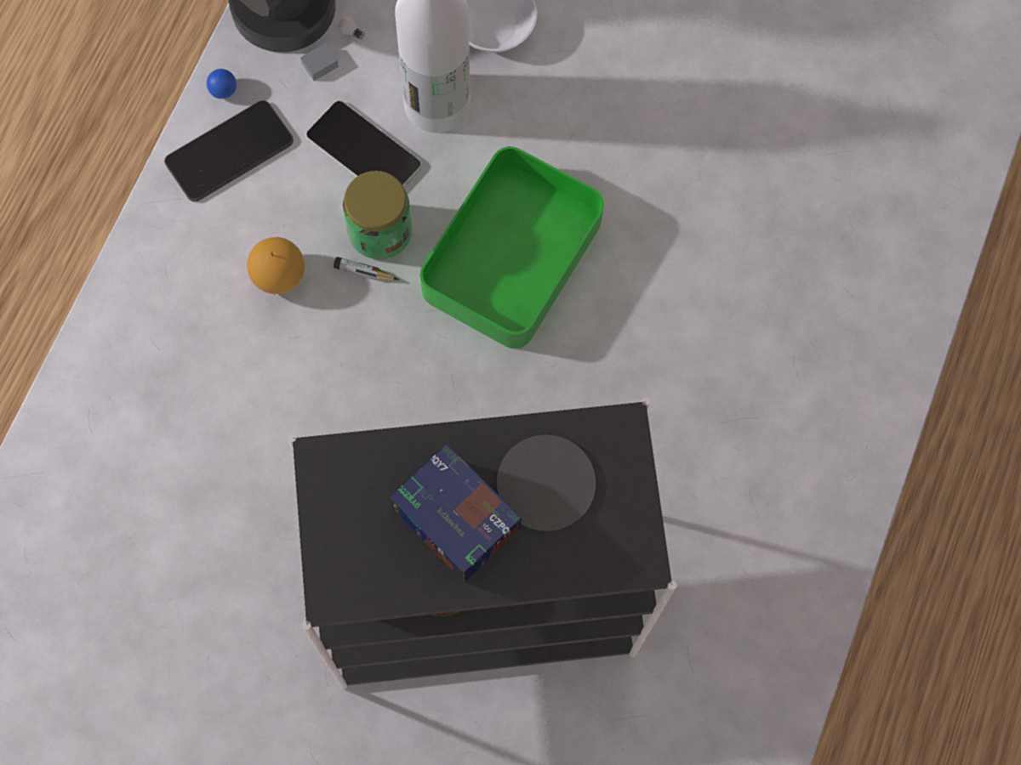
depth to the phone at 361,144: 2.15 meters
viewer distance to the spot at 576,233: 2.13 meters
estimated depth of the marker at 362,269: 2.09 meters
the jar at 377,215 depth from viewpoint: 2.02 meters
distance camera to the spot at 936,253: 2.13 meters
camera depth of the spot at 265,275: 2.04 meters
